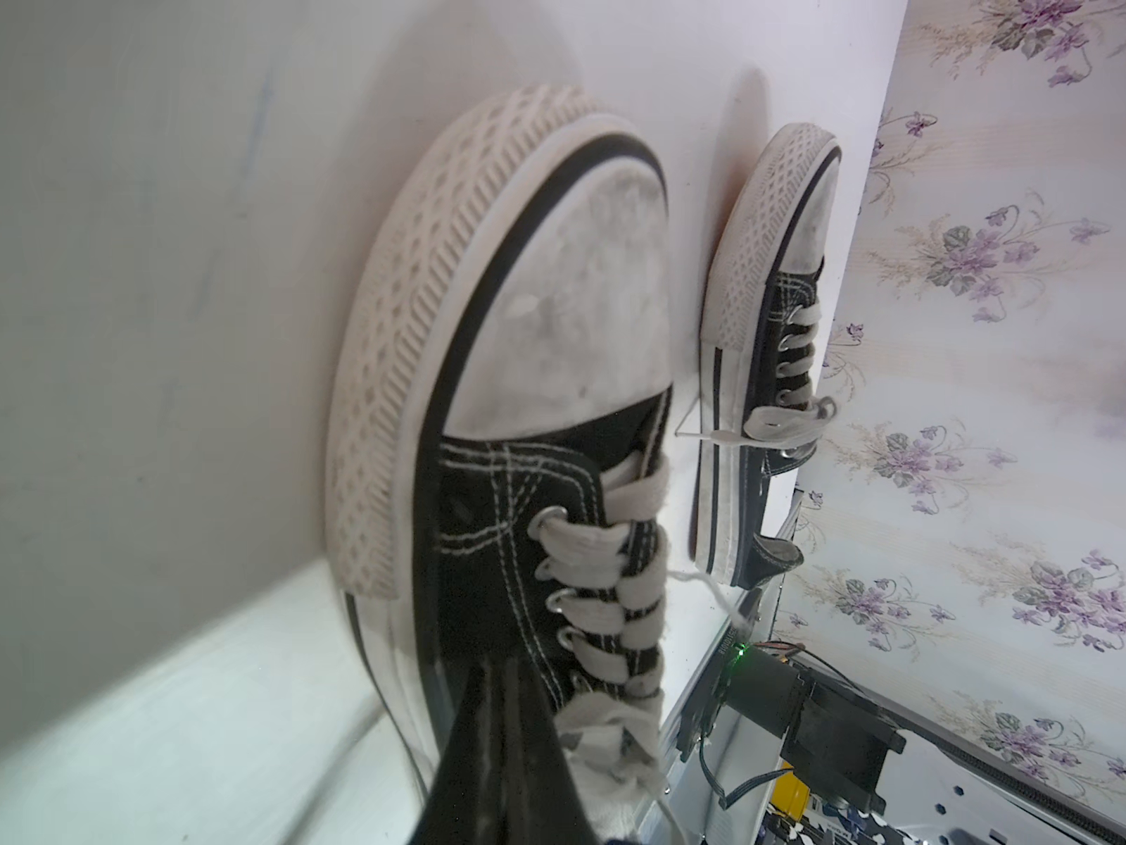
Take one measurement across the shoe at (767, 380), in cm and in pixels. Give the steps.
Real size: about 24.5 cm
Edge pixels: (760, 583), (777, 133)
Size in pixels = sqrt((777 - 760)^2 + (583 - 133)^2) = 450 px
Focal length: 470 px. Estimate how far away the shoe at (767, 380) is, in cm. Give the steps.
Depth = focal length * real size / size in pixels = 470 * 24.5 / 450 = 25.6 cm
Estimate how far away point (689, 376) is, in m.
0.241
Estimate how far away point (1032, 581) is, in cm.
57.1
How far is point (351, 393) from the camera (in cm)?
8.4
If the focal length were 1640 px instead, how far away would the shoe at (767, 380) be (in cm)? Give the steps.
Depth = focal length * real size / size in pixels = 1640 * 24.5 / 450 = 89.3 cm
